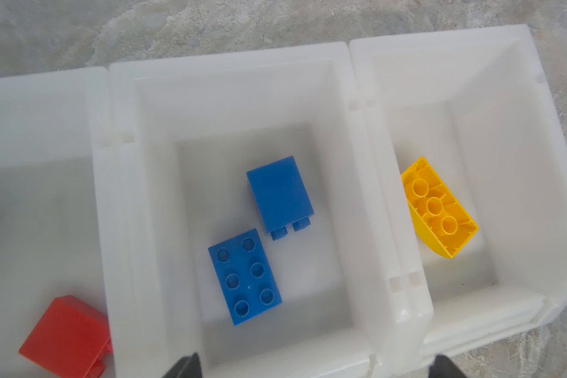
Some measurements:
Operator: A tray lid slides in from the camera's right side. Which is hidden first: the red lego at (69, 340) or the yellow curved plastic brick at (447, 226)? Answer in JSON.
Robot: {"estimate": "the yellow curved plastic brick"}
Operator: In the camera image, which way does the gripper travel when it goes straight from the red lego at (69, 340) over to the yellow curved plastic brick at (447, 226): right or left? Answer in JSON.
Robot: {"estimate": "right"}
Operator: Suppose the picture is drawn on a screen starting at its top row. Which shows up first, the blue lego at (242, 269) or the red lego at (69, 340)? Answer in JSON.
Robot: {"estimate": "the blue lego"}
